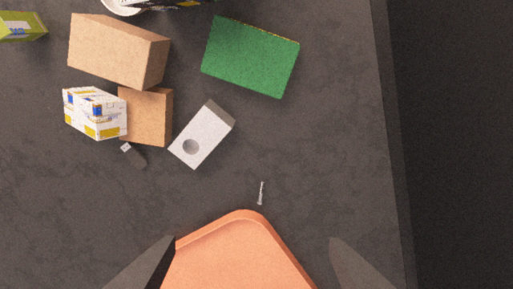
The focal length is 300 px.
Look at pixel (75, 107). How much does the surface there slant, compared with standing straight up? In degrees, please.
59
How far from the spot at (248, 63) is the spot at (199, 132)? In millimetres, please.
105
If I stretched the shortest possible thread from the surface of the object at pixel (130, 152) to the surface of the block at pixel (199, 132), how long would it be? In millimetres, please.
52
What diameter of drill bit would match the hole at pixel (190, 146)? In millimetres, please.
22
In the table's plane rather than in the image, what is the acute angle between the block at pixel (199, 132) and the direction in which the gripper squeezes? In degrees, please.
50
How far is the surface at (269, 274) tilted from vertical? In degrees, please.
90
